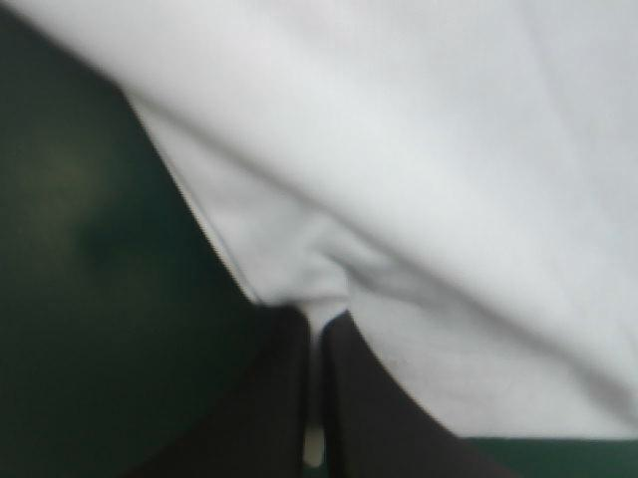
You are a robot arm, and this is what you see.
* **measured depth of the point at column 473, row 130:** 11.3 cm.
* **straight-line distance the point at column 363, row 156 to the point at column 560, row 122:** 4.8 cm.
* **the point at column 292, row 144 depth value:** 10.5 cm.
* **depth at the point at column 560, row 122:** 11.5 cm.
* **nearest pick (the point at column 363, row 156, the point at column 567, row 424):** The point at column 363, row 156.
* **the point at column 98, row 293 z-depth:** 11.8 cm.
